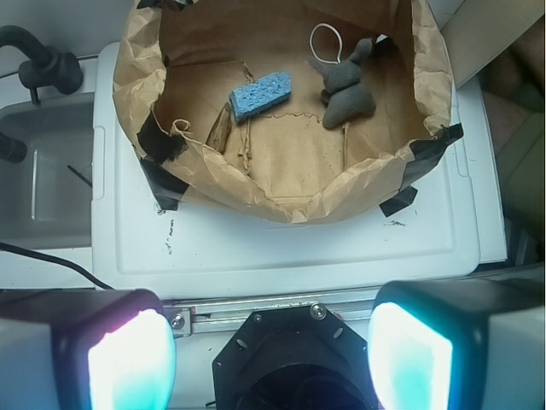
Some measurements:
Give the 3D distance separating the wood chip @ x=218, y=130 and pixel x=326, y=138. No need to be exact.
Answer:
12 centimetres
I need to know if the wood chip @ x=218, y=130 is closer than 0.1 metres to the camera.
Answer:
no
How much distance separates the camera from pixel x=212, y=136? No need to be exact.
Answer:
29 centimetres
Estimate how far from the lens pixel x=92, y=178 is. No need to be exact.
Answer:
30 centimetres
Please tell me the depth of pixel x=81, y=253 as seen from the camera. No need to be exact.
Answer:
30 centimetres
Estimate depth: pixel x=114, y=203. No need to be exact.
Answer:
30 centimetres
